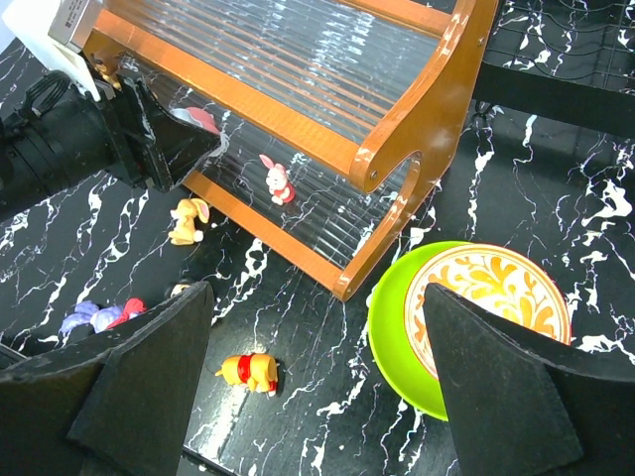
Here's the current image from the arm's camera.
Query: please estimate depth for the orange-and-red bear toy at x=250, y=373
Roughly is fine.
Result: I'd say 32 centimetres.
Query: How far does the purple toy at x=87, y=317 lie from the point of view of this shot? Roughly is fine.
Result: 37 centimetres, roughly.
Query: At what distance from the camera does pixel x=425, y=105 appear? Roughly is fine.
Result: 24 centimetres, roughly.
